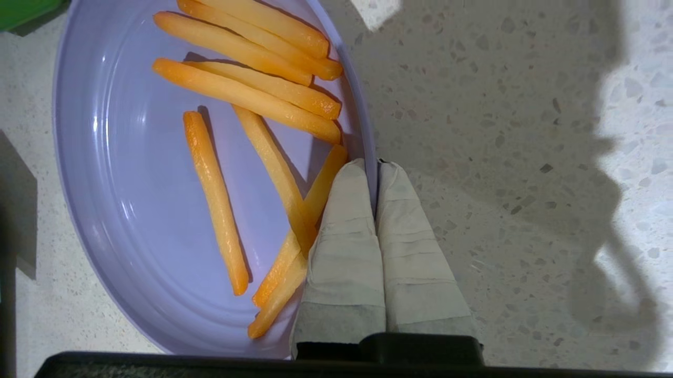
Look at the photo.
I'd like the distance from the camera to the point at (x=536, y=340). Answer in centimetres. around 13.5 centimetres
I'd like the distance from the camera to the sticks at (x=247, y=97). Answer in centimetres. around 14.8 centimetres
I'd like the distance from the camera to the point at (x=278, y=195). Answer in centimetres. around 16.2 centimetres
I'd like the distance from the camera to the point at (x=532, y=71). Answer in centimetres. around 12.1 centimetres
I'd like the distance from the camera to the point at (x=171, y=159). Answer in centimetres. around 19.1 centimetres
